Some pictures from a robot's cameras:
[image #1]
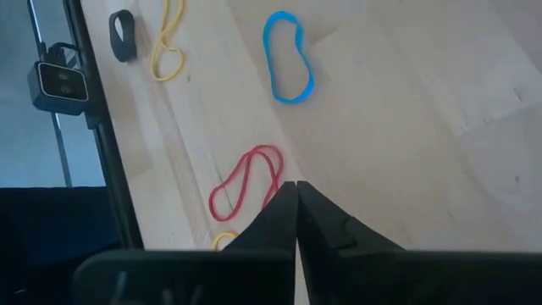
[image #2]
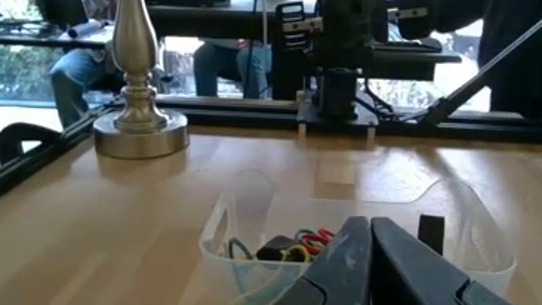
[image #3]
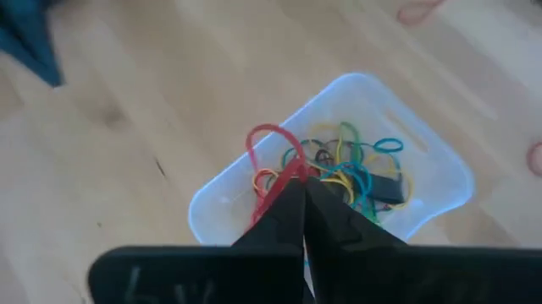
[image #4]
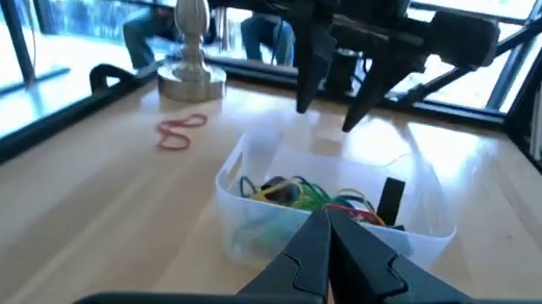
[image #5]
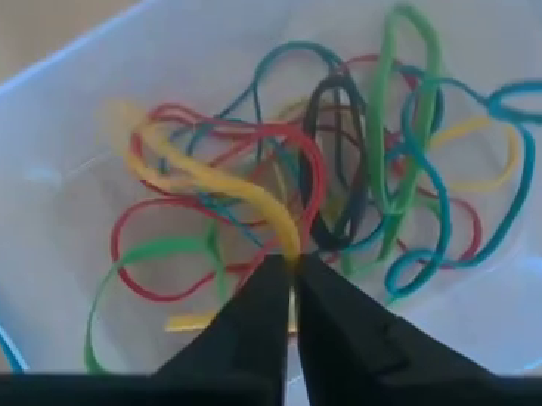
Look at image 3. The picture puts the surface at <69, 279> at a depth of 0.282 metres.
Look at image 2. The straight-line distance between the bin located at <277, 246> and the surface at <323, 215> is 0.131 metres.
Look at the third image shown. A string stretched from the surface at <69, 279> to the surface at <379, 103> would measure 0.384 metres.
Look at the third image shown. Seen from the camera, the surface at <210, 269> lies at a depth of 0.034 metres.
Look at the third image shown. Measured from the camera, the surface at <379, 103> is 0.316 metres away.
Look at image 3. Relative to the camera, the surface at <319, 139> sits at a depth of 0.307 metres.
